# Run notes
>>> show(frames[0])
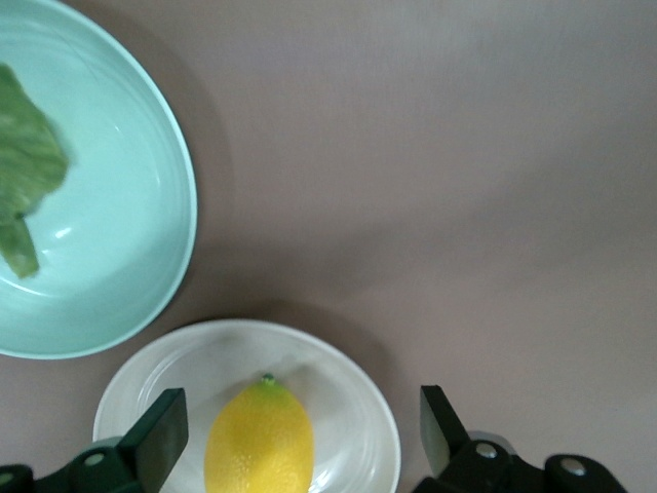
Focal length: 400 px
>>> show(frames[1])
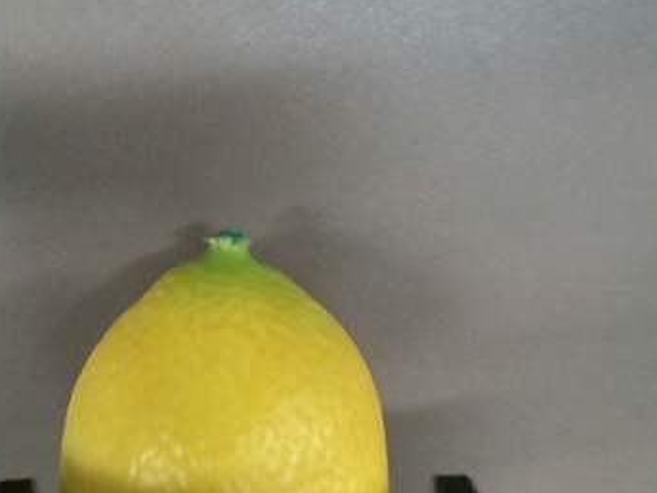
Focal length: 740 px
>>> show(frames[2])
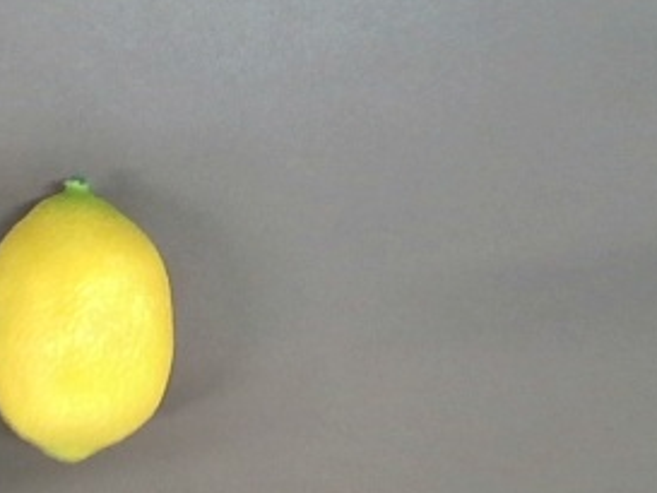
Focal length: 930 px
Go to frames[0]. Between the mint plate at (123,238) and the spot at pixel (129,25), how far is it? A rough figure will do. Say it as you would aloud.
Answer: Five inches.
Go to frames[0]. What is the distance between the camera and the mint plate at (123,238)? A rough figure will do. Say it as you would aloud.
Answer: Ten inches.
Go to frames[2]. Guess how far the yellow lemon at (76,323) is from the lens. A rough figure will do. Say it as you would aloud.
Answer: Ten inches.
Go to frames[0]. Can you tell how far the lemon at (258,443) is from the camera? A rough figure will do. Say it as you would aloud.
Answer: Nine inches.
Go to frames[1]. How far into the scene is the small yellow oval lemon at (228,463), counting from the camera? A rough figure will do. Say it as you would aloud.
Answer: Five inches.
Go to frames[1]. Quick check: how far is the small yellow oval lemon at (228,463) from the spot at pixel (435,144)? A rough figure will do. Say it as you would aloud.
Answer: Three inches.
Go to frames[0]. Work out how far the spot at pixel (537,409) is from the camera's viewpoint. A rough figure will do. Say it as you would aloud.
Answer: Eleven inches.
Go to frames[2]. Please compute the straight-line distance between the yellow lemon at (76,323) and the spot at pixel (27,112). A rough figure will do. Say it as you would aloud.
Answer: Three inches.
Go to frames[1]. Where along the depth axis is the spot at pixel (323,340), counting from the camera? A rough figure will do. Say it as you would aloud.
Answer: Six inches.
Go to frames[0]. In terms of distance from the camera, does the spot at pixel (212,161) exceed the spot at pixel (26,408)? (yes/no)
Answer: No.
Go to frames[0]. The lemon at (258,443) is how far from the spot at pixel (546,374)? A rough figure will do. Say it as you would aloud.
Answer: Eight inches.
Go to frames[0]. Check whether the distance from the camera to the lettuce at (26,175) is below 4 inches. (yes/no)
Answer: No.
